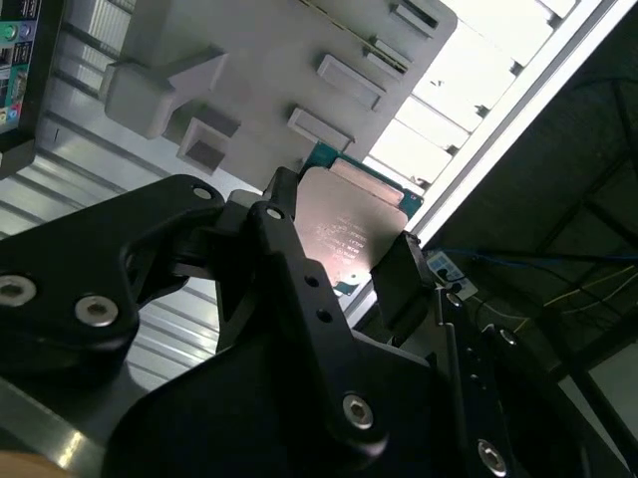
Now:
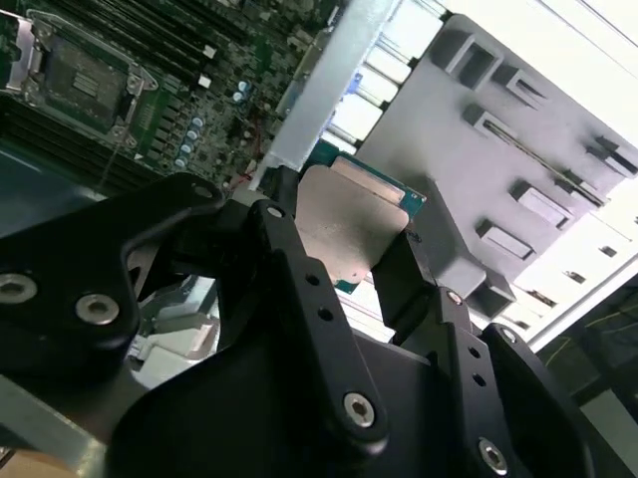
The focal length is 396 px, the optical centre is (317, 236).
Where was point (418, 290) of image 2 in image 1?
on the gripper
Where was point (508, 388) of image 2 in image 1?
on the gripper
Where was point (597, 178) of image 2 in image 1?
[410, 47]
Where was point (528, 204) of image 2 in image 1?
[331, 78]
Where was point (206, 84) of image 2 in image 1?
out of view
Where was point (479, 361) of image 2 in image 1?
on the gripper
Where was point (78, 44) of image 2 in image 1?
out of view
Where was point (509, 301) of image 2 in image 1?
hidden
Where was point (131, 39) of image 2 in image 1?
out of view
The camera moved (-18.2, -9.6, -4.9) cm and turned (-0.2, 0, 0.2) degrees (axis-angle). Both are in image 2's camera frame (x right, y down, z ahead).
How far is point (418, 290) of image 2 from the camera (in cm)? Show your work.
In image 1: it moves with the camera, so can't triangulate
Estimated depth ≈ 12.6 cm
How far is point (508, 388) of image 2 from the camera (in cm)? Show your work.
In image 1: it moves with the camera, so can't triangulate
Estimated depth ≈ 10.2 cm
